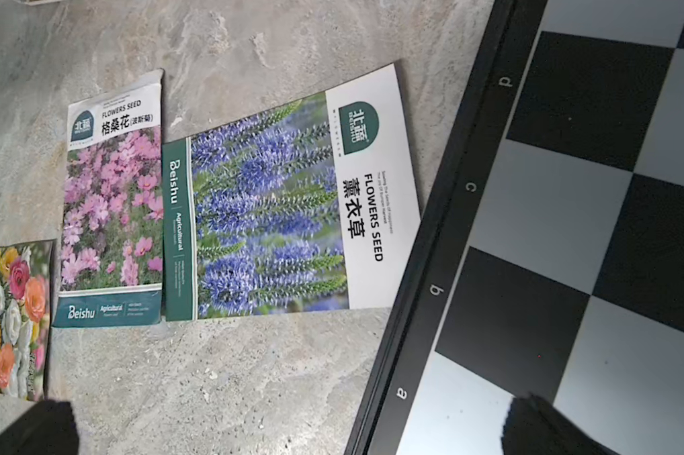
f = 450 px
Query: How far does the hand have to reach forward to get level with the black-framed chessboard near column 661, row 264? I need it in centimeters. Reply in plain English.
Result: In the gripper's forward direction, the gap from the tips to the black-framed chessboard near column 661, row 264 measures 5.2 centimeters.
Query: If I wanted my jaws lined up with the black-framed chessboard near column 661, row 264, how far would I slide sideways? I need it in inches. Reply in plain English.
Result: The left/right displacement of the black-framed chessboard near column 661, row 264 relative to the tool tip is 4.7 inches to the right.
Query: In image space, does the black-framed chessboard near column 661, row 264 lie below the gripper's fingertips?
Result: No.
